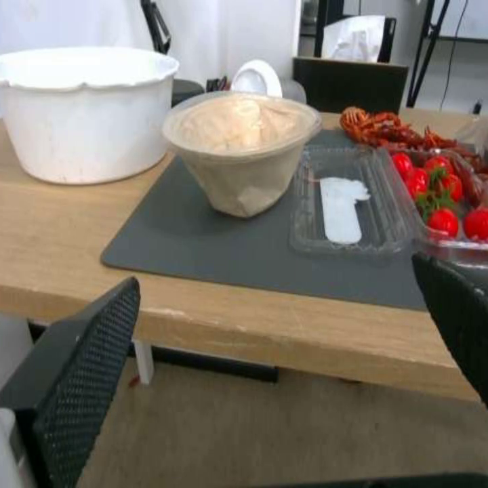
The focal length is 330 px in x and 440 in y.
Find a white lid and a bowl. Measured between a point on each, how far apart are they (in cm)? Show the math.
White lid: at (257, 76), depth ~ 48.4 cm
Bowl: at (85, 109), depth ~ 34.4 cm
Gap in the image plane ~ 20.1 cm
Depth gap = 48.4 - 34.4 = 14.0 cm
Distance = sqrt(gap in the image plane**2 + depth gap**2) = sqrt(20.1**2 + 14.0**2) = 24.5 cm
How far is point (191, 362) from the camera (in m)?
1.254
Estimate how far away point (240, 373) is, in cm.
123.7
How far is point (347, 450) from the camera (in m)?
1.047
